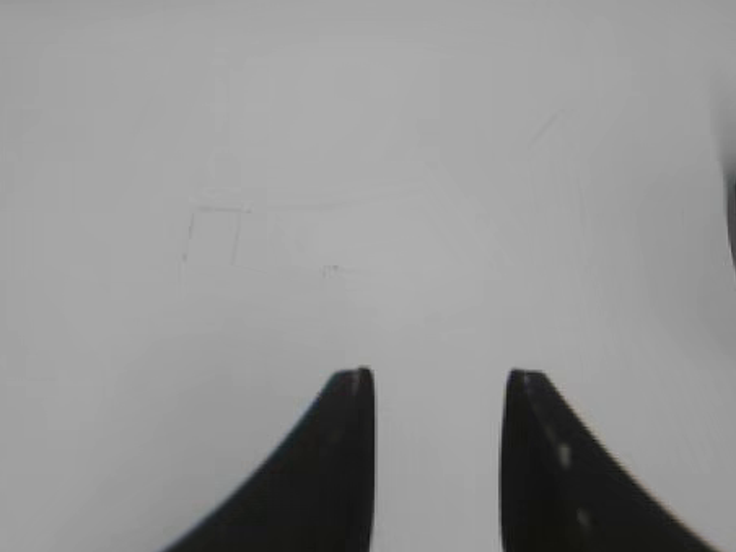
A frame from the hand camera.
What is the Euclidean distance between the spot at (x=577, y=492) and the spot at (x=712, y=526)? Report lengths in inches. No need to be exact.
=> It's about 9 in.
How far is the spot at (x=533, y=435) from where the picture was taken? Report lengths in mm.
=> It's 97 mm away.
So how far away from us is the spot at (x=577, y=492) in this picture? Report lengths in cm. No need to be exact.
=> Maybe 8 cm.
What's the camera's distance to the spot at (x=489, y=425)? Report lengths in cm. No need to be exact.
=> It's about 30 cm away.
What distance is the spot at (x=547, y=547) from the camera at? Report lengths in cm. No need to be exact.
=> Close to 9 cm.
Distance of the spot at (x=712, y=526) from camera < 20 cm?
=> no
